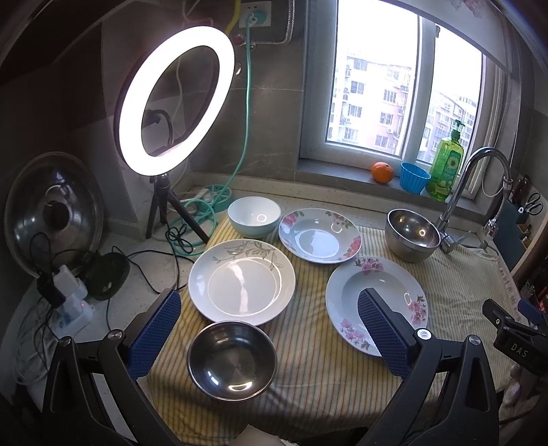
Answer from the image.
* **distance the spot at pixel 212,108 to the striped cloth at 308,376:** 49.4 cm
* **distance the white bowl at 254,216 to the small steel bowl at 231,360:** 30.3 cm
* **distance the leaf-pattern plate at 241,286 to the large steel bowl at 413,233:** 41.5 cm
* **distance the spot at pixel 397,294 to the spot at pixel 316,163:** 48.7 cm
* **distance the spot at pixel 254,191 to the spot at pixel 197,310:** 44.2 cm
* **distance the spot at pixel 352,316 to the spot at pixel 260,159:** 49.9 cm
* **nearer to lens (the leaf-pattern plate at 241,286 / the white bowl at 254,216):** The leaf-pattern plate
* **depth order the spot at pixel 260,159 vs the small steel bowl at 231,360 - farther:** The spot at pixel 260,159
